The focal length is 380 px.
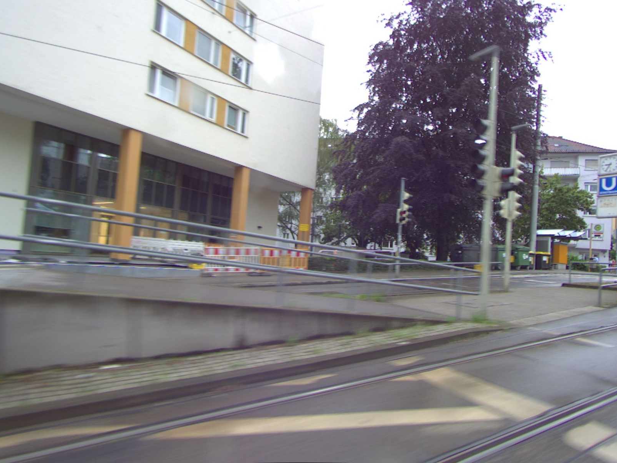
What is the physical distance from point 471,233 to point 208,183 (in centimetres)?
1650

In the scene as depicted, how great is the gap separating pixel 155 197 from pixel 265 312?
15.9 m

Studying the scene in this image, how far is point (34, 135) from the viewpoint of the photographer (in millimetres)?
15350

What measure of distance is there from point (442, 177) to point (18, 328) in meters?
22.1

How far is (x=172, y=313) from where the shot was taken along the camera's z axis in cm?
505

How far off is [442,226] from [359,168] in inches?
248

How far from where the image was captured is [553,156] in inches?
1974

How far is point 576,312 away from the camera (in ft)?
28.6

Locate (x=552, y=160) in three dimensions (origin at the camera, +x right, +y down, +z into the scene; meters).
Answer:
(32.01, -8.93, 50.19)

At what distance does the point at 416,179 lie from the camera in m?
25.8

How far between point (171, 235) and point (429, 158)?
17.0 meters

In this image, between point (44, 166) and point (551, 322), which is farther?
point (44, 166)

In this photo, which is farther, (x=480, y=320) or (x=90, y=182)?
(x=90, y=182)

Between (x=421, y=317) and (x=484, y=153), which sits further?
(x=421, y=317)

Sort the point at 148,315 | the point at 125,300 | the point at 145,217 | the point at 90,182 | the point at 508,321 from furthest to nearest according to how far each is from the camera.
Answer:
the point at 145,217 → the point at 90,182 → the point at 508,321 → the point at 125,300 → the point at 148,315

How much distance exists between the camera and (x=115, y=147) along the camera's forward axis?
56.0ft

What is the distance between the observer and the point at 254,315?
564cm

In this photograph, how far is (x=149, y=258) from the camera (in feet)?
72.5

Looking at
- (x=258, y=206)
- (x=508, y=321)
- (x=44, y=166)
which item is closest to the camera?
(x=508, y=321)

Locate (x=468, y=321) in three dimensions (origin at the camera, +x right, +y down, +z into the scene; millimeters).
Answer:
(2970, 1614, 7070)

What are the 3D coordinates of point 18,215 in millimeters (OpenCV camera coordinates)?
(-11475, -610, 14908)

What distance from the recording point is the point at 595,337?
6636 mm

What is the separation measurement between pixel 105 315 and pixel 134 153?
12.9m
